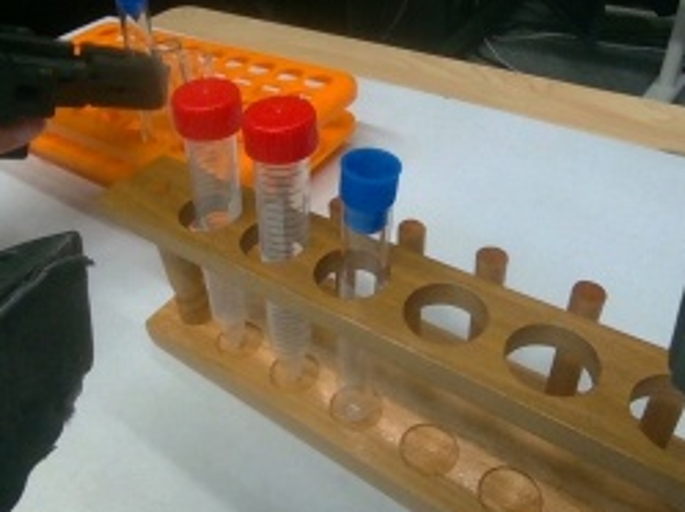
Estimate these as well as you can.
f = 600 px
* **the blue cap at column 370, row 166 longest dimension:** 22 millimeters
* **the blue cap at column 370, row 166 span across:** 14 millimeters
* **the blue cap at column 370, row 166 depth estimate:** 158 millimeters
